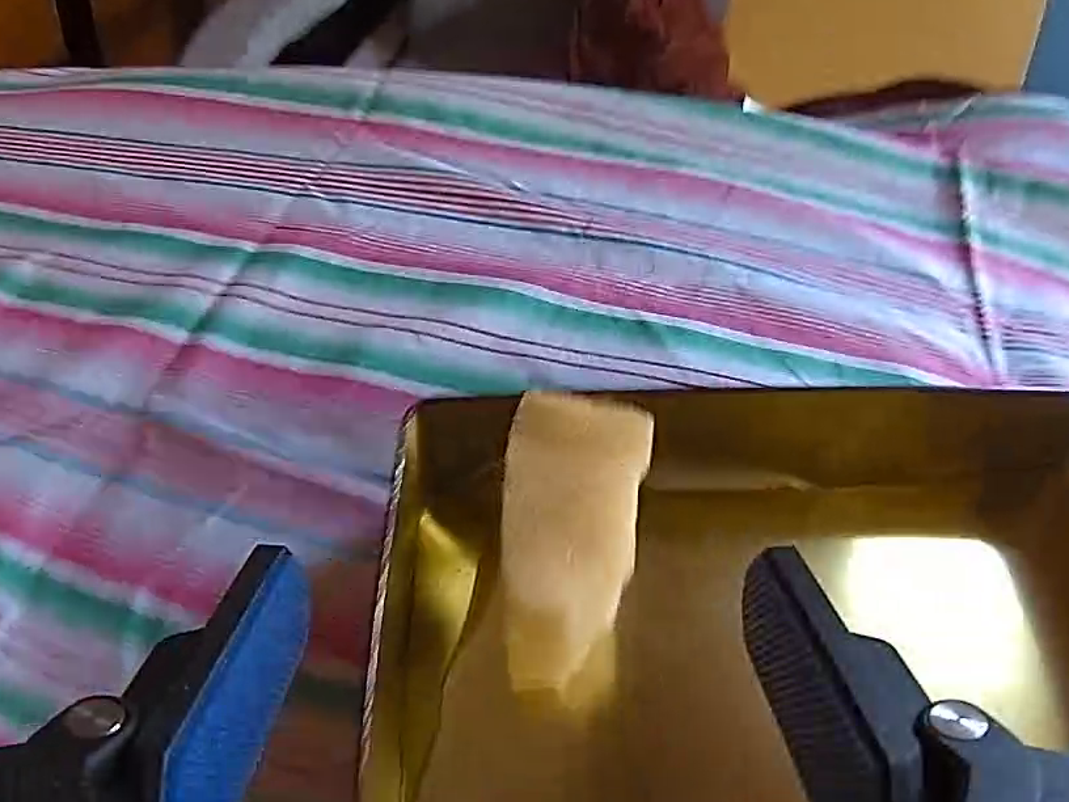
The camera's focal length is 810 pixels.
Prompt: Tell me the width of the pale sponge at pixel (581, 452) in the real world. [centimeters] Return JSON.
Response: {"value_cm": 3.5}

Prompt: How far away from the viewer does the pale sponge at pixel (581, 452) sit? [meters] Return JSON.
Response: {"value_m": 0.211}

